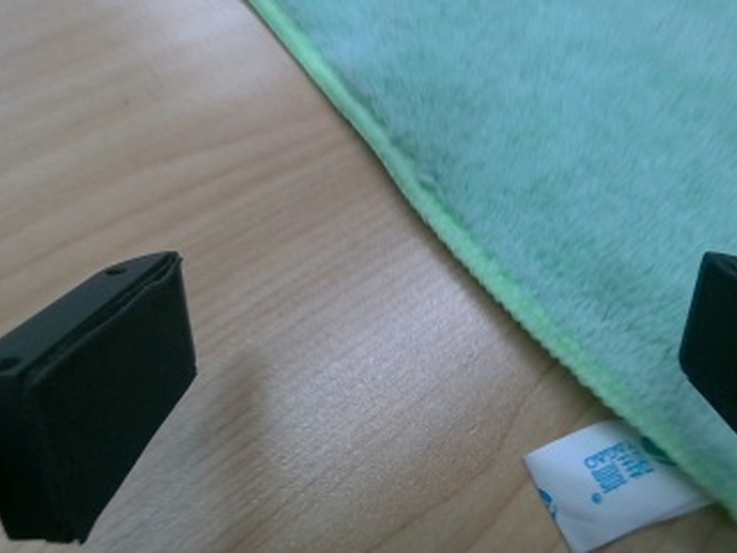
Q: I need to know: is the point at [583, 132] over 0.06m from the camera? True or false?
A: true
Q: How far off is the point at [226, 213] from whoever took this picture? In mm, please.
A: around 133mm
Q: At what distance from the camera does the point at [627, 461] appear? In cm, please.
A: around 10.1cm
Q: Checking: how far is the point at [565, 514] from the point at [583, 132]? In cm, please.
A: around 10.1cm
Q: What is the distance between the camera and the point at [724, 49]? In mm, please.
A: around 150mm
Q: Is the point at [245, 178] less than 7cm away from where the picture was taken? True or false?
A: false
